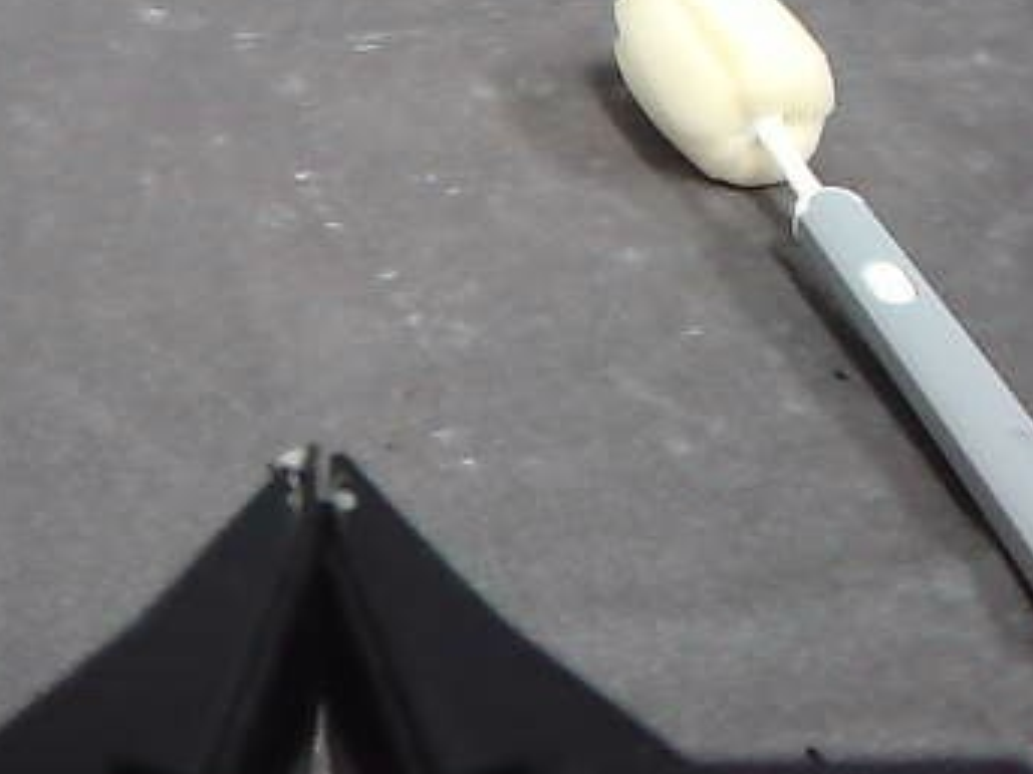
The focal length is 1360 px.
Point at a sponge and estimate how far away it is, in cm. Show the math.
Pixel: (712, 55)
Edge pixels: (660, 130), (783, 6)
Apparent span = sqrt((783 - 660)**2 + (130 - 6)**2) = 175 px
Physical span ~ 5.1 cm
Distance from the camera = focal length * physical span / apparent span = 1360 * 5.1 / 175 = 39.6 cm
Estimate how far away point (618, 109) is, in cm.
46.5
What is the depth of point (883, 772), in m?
0.057
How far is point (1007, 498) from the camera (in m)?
0.289
